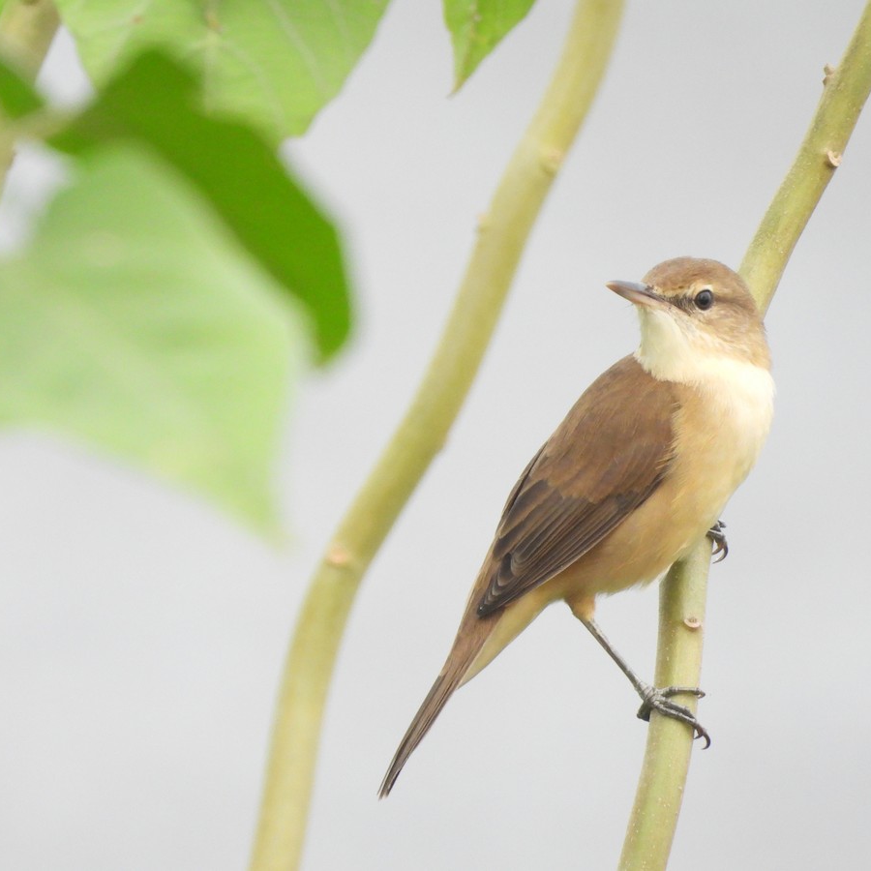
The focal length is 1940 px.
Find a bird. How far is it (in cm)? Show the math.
Position in the image: (625, 480)
Edge pixels: (383, 795), (745, 285)
Span in pixels = sqrt((745 - 383)**2 + (795 - 285)**2) = 625 px
True span ~ 16.3 cm
Distance = focal length * true span / span in pixels = 1940 * 16.3 / 625 = 50.6 cm
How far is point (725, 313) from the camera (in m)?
0.516
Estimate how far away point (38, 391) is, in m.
0.209
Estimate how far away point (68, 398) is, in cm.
20.9
